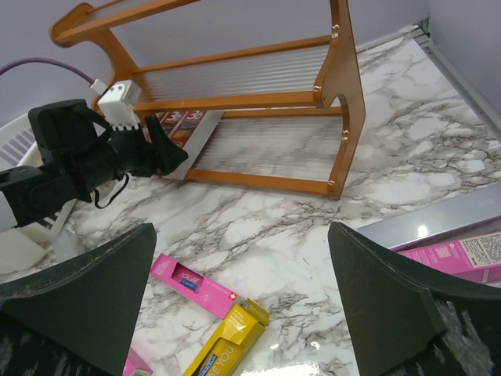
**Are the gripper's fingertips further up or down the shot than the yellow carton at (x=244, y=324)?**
In the shot, the gripper's fingertips appear further up.

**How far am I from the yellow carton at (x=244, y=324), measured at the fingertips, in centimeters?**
It measures 26.1 centimeters.

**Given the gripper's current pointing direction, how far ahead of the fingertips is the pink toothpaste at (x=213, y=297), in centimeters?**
Around 7.3 centimeters to go.

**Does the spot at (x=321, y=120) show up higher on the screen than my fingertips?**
Yes.

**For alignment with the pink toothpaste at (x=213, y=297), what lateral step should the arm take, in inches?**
1.8 inches left or so.

